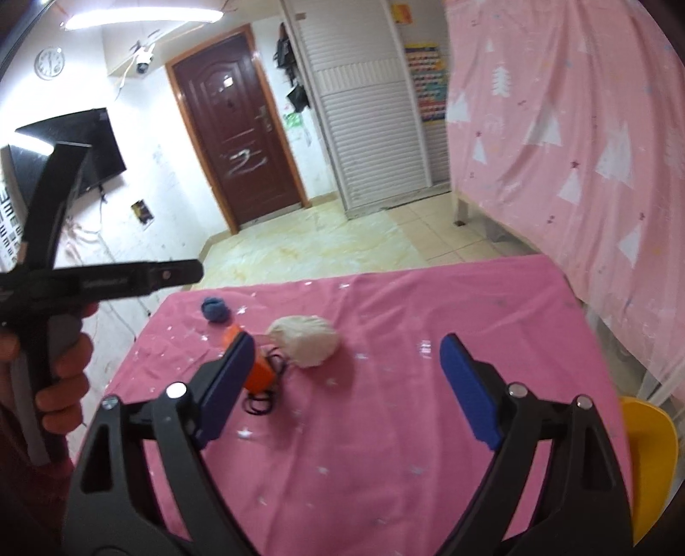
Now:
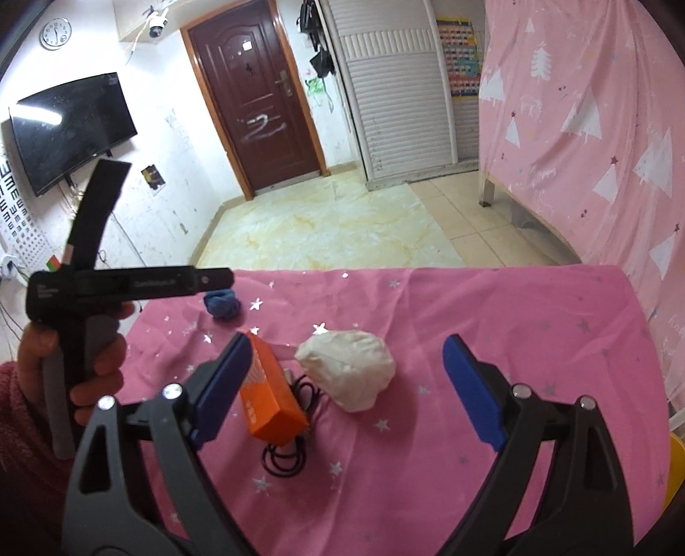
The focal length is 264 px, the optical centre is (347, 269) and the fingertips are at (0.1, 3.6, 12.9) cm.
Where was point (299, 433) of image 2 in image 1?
[270, 386]
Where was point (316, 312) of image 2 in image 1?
[286, 311]
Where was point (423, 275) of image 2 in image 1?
[368, 277]
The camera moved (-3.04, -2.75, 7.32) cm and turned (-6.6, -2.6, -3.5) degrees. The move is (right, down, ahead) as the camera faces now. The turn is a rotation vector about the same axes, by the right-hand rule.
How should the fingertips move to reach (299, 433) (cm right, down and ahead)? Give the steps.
Match in image 1: (270, 386)
Lens distortion: too large to triangulate
Estimated depth ~ 13.3 cm
Right of the camera ~ -2.9 cm
Down from the camera ~ 9.7 cm
From the fingertips = (right, down, depth) - fingertips = (-2.9, 9.7, 13.3) - (0.1, 3.6, 12.9) = (-3.0, 6.1, 0.4) cm
Between the fingers? no
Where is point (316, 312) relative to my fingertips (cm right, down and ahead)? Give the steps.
Match in image 1: (286, 311)
Lens distortion: small
Without the rotation = (286, 311) rotated by (6.6, 2.6, 3.5) degrees = (298, 277)
Disparity in y = 277 - 312 = -35 px
Pixels from centre = 277 - 269 = 8 px
Depth = (focal length * move down - pixels from centre * move ahead) / disparity = (264 * (-2.75) - 8 * 7.32) / (-35) = (-726 - 58.56) / (-35) = -784.56 / (-35) = 22.4 cm
Right of the camera = (x - centre x) * depth / focal length = (316 - 347) * 22.4 / 264 = -2.6 cm
Down from the camera = (y - centre y) * depth / focal length = (312 - 269) * 22.4 / 264 = 3.6 cm
From the fingertips = (right, down, depth) - fingertips = (-2.6, 3.6, 22.4) - (0.1, 3.6, 12.9) = (-2.7, 0.0, 9.5) cm
Between the fingers? no
